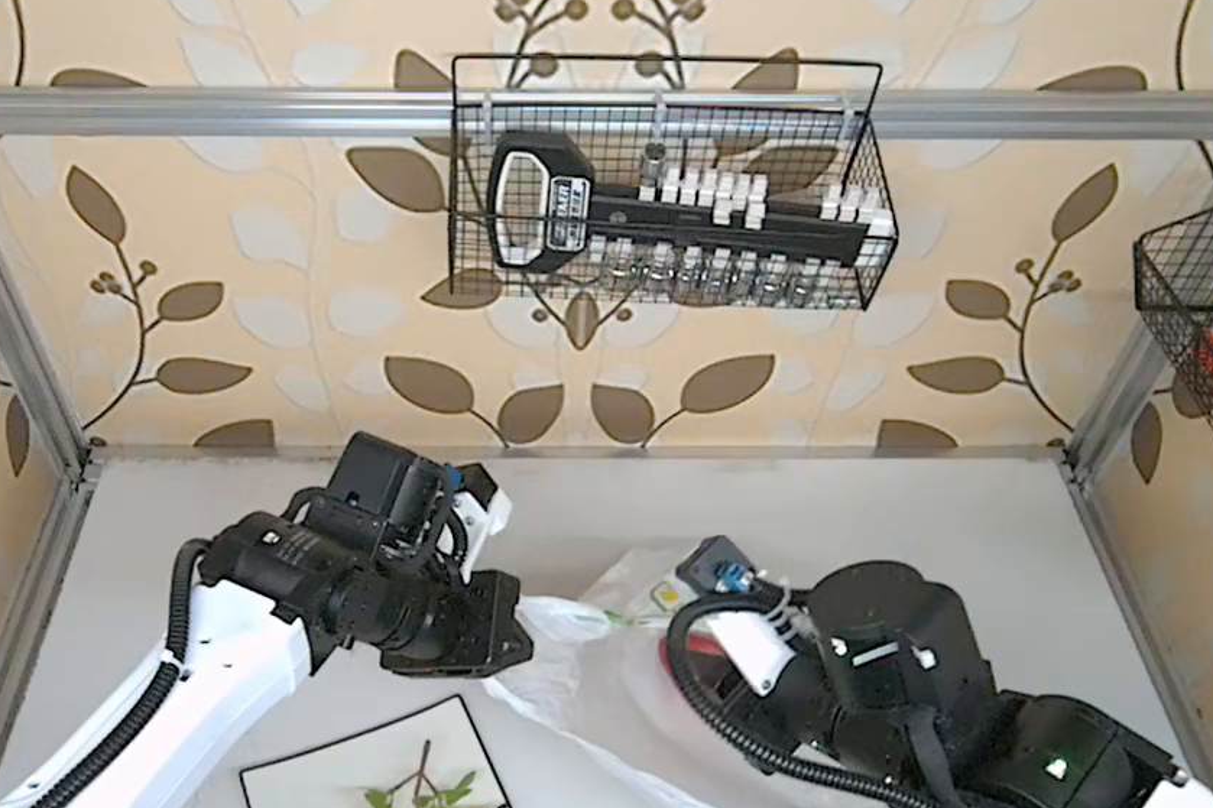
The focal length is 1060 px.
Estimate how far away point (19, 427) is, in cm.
119.4
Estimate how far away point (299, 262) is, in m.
1.076
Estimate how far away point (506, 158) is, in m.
0.823
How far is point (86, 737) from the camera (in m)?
0.483
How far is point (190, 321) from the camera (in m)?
1.140
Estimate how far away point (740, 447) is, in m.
1.254
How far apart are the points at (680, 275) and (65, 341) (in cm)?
68.0
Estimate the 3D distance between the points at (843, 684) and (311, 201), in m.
0.736
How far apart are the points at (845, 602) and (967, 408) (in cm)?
80.3
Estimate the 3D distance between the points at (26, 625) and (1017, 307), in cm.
109.9
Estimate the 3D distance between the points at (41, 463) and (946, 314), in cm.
101.6
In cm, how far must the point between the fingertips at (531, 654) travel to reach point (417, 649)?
13.1
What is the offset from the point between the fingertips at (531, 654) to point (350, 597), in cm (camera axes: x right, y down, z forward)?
-10.1, -4.9, -21.6
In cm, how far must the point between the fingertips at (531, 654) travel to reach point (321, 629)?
25.4
